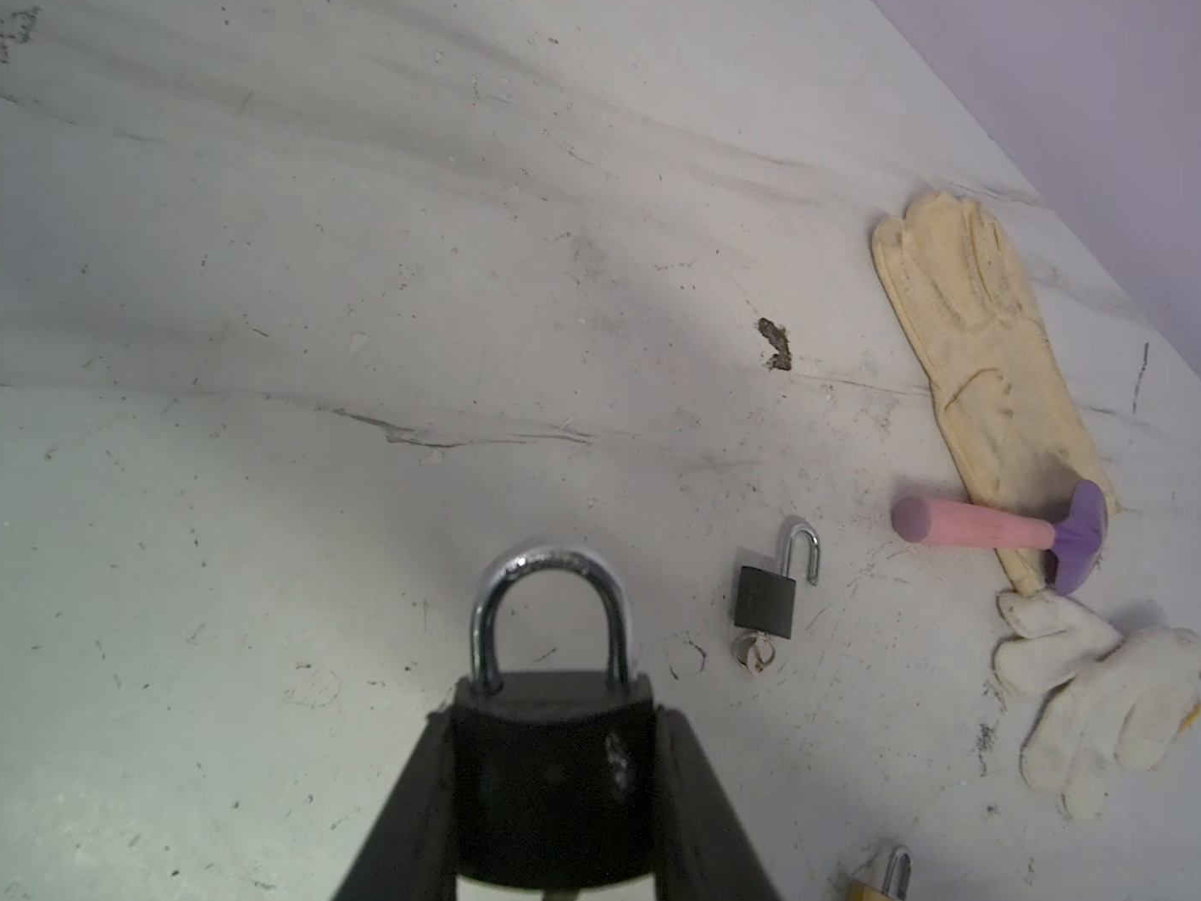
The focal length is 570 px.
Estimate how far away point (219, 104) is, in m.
0.240
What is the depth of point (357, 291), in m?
0.248
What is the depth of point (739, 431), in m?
0.310
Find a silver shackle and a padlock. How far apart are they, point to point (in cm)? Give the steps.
Silver shackle: pixel (492, 592), depth ≈ 9.1 cm
Padlock: pixel (553, 734), depth ≈ 8.3 cm
Gap in the image plane ≈ 2.0 cm
Depth gap = 9.1 − 8.3 = 0.8 cm
Total distance = √(gap in the image plane² + depth gap²) = √(2.0² + 0.8²) = 2.2 cm
